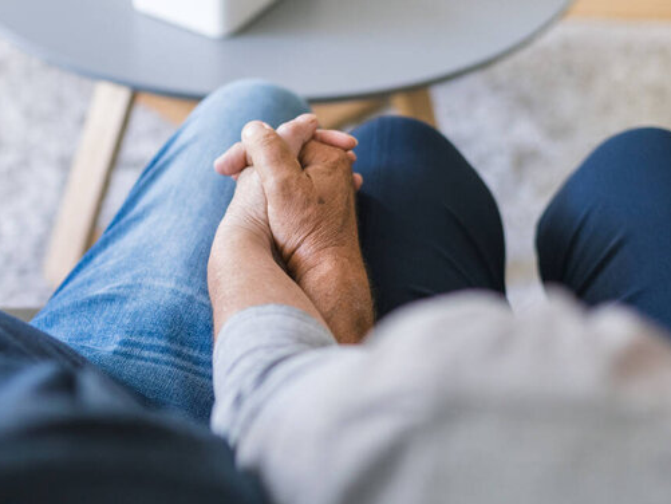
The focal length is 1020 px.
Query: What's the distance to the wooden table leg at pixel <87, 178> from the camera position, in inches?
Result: Approx. 58.8 in
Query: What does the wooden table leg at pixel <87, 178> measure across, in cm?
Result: Approx. 5.3 cm
